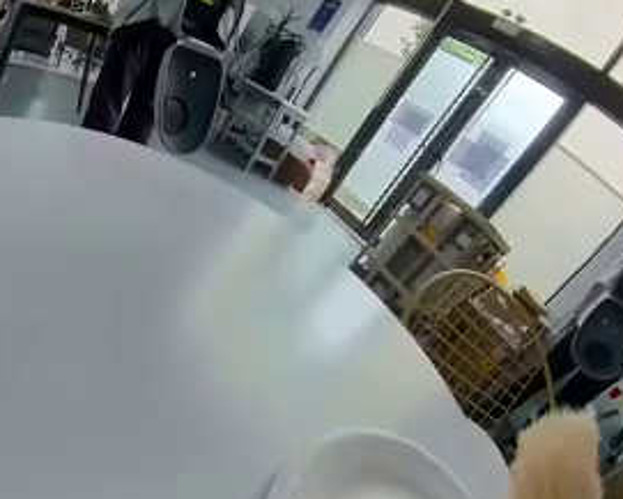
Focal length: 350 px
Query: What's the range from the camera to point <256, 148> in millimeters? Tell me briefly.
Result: Roughly 3489 millimeters.
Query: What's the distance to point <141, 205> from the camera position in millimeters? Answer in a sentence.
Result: The depth is 248 millimeters.
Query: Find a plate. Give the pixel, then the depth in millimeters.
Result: <401, 490>, 143 millimeters
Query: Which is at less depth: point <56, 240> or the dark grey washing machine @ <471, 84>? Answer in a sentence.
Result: This photo doesn't show any dark grey washing machine.
